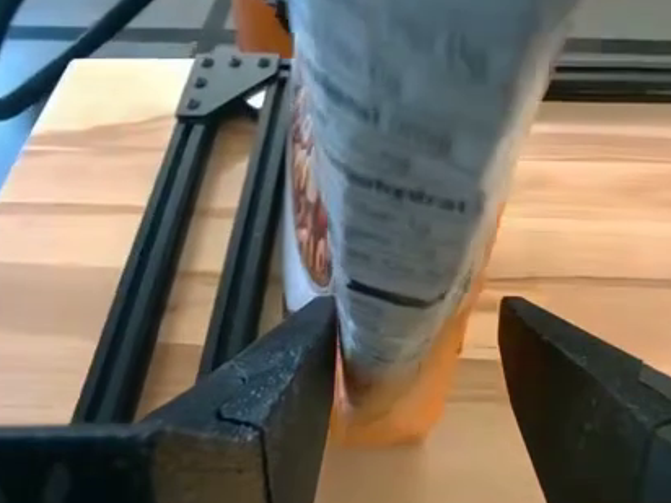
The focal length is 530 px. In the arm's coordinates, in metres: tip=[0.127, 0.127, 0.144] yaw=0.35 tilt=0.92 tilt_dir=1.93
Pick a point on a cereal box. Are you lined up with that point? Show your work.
Cereal box: at (399, 173)
Where the gripper would land, going straight down: (420, 318)
Offset right in the image ≈ -0.005 m
Offset up in the image ≈ -0.002 m
Image right, in the arm's axes = (cos(yaw), sin(yaw)) = (cos(0.35), sin(0.35)) = (0.939, 0.343)
Image up, in the arm's axes = (-sin(yaw), cos(yaw)) = (-0.343, 0.939)
Move = offset right × image right + offset up × image up = -0.005 × (0.939, 0.343) + (-0.002) × (-0.343, 0.939) = (-0.004, -0.004) m
New position = tip + move = (0.127, 0.127) + (-0.004, -0.004) = (0.123, 0.123) m
Length of the move = √((-0.004)² + (-0.004)²) = 0.006 m
Lined up (within 0.02 m)? 0.006 < 0.02, so yes
